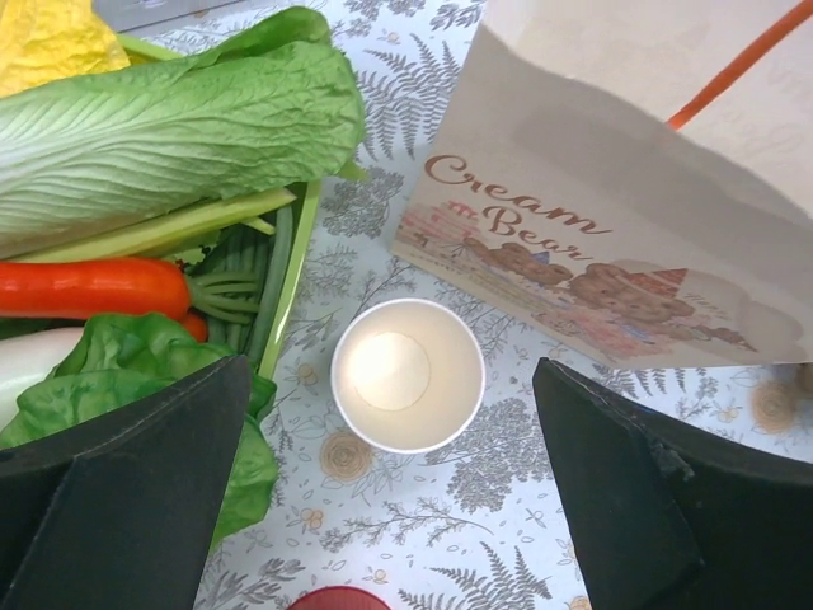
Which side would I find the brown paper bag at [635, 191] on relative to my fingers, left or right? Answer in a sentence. Aligning the TCP with the brown paper bag at [635, 191] requires a shift to the right.
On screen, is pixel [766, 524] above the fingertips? No.
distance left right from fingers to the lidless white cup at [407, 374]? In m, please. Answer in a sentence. The horizontal offset in the image from the tool tip to the lidless white cup at [407, 374] is 0.009 m to the right.
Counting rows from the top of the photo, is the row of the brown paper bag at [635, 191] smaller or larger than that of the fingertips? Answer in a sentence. The row number is smaller for the brown paper bag at [635, 191].
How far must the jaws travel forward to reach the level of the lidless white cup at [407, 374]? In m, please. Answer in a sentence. Ignoring sideways offset, the lidless white cup at [407, 374] is ahead of the fingertips along the approach axis by 0.129 m.
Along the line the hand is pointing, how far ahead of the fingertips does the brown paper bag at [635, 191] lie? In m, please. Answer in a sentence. The axial distance from the jaws to the brown paper bag at [635, 191] is 0.062 m.
